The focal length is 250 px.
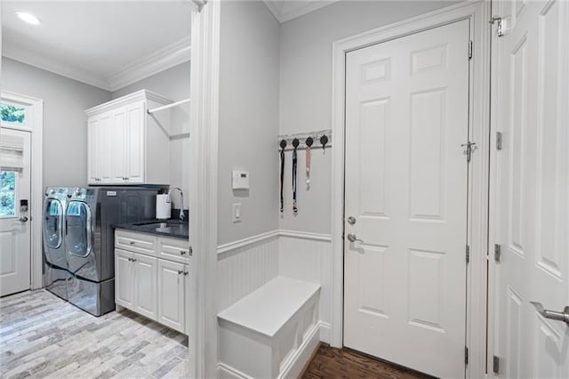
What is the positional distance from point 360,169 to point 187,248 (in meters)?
1.48

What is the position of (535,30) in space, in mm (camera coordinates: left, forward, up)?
(-1014, 1026, 641)

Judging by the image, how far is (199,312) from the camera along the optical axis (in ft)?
5.06

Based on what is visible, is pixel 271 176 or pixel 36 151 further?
pixel 36 151

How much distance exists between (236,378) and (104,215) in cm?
195

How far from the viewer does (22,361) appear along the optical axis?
1.85 meters

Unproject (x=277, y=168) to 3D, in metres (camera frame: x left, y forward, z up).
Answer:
(0.06, 2.19, 0.18)

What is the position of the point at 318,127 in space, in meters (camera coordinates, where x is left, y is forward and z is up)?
(-0.27, 2.03, 0.49)

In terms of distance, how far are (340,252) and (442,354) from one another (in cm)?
89

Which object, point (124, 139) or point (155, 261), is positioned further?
point (124, 139)

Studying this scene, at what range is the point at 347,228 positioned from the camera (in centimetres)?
194

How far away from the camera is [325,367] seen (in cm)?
176

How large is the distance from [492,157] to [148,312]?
2828 mm

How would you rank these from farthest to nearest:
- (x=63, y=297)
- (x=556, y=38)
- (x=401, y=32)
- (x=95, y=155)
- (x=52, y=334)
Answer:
(x=95, y=155), (x=63, y=297), (x=52, y=334), (x=401, y=32), (x=556, y=38)

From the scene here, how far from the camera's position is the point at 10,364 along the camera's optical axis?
182 centimetres

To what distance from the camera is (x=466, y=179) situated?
1.57 metres

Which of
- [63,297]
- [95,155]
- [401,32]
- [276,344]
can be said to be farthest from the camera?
[95,155]

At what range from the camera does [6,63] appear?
2859mm

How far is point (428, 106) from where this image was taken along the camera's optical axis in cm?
167

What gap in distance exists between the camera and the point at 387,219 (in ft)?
5.91

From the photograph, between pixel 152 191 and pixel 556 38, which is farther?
pixel 152 191

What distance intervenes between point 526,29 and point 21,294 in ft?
15.9

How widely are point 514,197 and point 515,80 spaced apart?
56 cm
